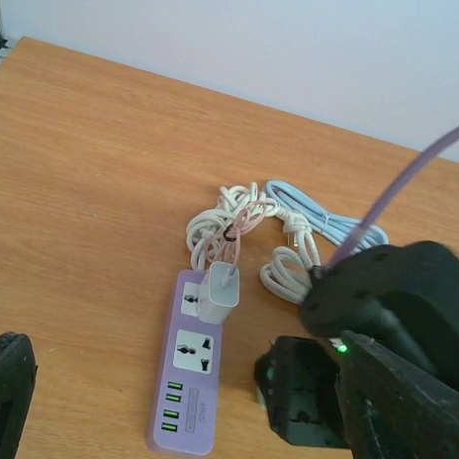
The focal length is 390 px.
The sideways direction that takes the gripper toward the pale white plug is right.
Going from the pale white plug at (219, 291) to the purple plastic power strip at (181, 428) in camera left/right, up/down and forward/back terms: 3.2 cm left, 10.2 cm down and 3.3 cm back.
